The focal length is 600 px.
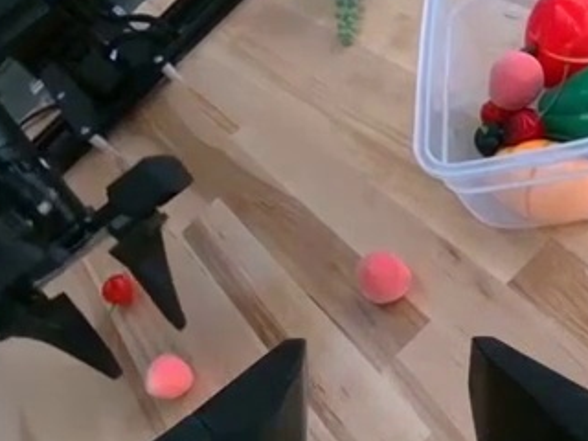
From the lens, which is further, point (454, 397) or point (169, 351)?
point (169, 351)

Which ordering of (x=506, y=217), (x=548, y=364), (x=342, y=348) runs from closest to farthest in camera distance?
(x=548, y=364)
(x=506, y=217)
(x=342, y=348)

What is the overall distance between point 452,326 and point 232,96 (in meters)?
0.344

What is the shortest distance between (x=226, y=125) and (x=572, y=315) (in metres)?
0.363

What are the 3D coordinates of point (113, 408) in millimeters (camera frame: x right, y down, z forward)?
(-133, 140, 445)

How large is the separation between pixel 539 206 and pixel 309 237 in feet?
0.557

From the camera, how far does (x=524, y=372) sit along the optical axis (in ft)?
0.279

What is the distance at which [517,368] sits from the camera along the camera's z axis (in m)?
0.087

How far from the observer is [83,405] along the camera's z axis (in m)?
0.463

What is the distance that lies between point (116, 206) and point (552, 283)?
0.264 metres

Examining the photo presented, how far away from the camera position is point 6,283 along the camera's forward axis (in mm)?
346

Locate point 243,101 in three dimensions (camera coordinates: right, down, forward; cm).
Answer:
(-4.6, -11.0, 57.6)

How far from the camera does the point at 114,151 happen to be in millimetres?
651

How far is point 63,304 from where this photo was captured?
38.7 centimetres

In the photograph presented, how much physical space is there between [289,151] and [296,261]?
4.40 inches

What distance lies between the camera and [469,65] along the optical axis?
41.9cm

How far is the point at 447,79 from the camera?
36.0 cm

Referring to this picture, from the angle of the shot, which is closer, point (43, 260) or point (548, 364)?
point (548, 364)

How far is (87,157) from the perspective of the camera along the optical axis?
67.3 centimetres

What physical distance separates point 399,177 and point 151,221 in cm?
17.1

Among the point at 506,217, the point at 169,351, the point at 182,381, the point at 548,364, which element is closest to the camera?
the point at 548,364

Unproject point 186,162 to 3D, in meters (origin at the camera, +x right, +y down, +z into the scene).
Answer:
(-0.098, -0.053, 0.570)

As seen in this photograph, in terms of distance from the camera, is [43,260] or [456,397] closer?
[456,397]
